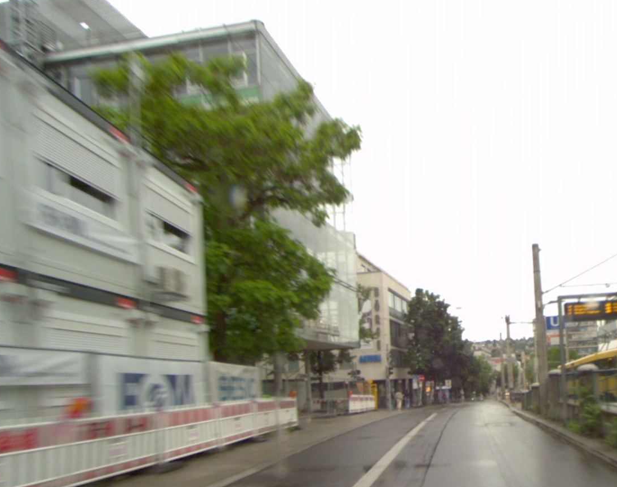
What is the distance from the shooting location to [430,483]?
724 centimetres

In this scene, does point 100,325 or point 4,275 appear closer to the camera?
point 4,275

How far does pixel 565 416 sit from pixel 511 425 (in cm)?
369

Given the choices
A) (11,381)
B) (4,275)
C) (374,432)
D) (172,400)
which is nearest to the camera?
(11,381)

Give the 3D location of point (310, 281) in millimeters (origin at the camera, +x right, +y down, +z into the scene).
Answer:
(174, 1192, 17249)

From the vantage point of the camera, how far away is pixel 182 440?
396 inches

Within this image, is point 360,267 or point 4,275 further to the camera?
point 360,267

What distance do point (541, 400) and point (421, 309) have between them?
109ft

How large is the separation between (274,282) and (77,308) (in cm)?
739

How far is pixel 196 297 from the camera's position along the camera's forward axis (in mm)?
12132

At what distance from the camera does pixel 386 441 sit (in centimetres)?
1291

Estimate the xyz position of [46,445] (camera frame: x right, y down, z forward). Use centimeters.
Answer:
(-316, 254, 702)

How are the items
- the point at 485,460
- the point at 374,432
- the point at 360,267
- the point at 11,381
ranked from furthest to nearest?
the point at 360,267, the point at 374,432, the point at 485,460, the point at 11,381

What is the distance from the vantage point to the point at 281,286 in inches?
626

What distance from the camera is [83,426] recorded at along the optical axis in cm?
788

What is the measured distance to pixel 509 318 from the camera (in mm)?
43414

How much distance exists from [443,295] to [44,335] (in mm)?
49705

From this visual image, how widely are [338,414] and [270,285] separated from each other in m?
12.4

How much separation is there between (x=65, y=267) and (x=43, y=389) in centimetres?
185

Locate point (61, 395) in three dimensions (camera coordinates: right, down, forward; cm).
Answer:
(-326, 213, 785)

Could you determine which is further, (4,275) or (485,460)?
(485,460)

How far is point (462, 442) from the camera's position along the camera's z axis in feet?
38.4

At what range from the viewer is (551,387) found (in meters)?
14.9
